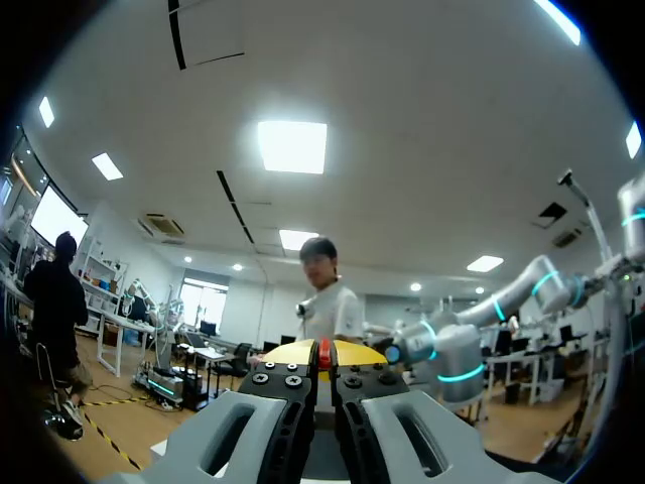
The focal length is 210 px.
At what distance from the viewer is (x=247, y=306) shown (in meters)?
4.70

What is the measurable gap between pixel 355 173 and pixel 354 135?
17.86 inches

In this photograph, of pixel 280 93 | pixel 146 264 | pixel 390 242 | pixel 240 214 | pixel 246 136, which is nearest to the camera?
pixel 280 93

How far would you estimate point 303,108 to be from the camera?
138.5cm

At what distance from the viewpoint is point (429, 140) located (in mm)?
1509

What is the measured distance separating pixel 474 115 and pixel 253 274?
4.82 metres

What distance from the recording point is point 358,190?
220.5cm

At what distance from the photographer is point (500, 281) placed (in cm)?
445.5

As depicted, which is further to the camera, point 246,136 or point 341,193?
point 341,193

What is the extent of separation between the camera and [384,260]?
144.65 inches

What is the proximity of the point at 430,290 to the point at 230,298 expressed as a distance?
4.94m

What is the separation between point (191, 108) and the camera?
1270mm

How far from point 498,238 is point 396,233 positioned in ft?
6.08

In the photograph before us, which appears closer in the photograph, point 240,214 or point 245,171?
point 245,171

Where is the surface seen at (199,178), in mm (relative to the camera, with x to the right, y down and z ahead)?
(-1521, -835, 2105)

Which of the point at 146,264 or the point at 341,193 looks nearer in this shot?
the point at 341,193

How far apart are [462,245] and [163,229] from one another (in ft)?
17.66

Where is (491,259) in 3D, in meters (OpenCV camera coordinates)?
(3.227, 0.202, 3.304)

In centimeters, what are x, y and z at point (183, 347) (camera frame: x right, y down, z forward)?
(-153.8, 105.1, 173.4)

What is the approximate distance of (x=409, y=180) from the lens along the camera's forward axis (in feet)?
6.53

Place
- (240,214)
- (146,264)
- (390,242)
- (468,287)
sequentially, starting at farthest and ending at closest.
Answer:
(468,287)
(146,264)
(390,242)
(240,214)

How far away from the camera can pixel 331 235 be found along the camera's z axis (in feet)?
10.11

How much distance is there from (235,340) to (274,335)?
3.371 feet
